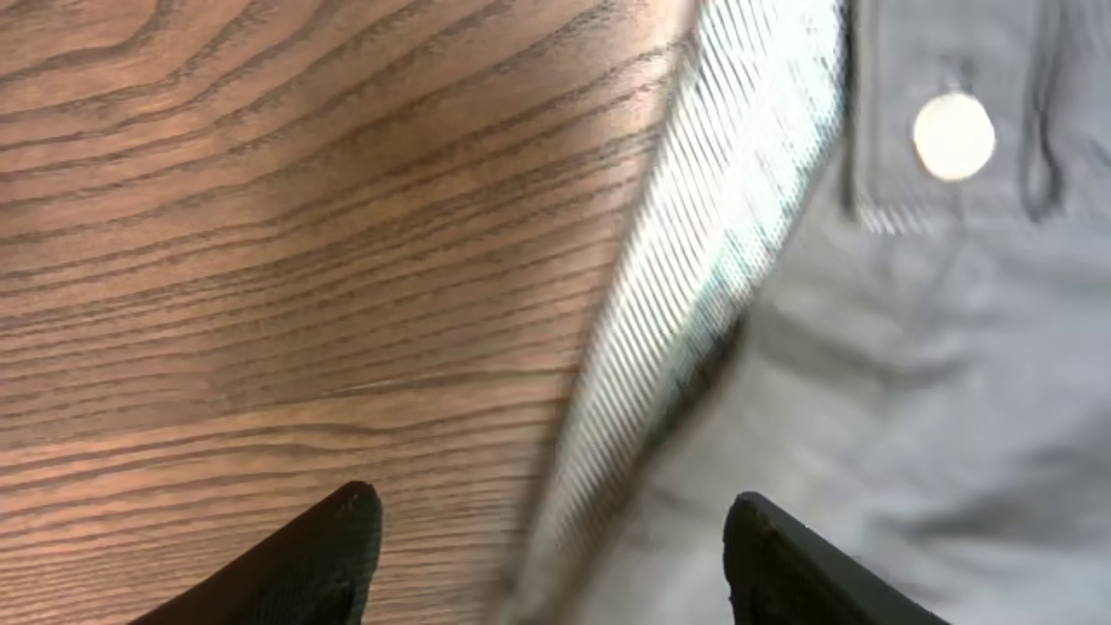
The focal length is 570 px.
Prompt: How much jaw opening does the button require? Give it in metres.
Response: 0.018m

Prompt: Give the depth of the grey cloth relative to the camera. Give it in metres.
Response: 0.157m

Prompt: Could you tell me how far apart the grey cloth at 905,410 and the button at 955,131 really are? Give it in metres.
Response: 0.075m

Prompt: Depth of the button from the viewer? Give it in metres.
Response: 0.133m

